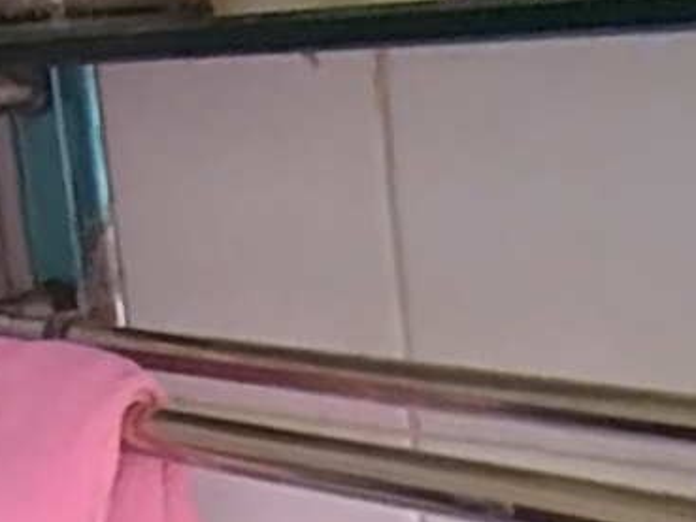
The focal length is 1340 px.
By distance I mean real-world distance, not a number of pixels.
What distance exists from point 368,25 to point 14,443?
145 mm

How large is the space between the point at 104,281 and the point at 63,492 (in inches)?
6.48

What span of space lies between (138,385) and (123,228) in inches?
5.35

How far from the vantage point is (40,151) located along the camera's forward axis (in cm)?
42.6

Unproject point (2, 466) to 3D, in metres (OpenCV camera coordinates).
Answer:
(-0.073, 0.043, 0.280)

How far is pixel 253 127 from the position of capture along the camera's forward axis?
0.373 metres

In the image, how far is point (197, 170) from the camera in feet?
1.295

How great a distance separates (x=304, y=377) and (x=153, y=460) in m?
0.049

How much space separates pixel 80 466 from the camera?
0.906 feet

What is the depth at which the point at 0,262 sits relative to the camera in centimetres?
47.0

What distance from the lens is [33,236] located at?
460 millimetres

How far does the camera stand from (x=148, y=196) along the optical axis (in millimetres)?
407

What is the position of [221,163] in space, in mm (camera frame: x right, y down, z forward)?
(-37, -28, 389)

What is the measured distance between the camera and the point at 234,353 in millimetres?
345

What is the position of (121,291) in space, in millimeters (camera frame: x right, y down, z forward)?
(-73, 10, 434)

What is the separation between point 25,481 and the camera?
27.7 centimetres
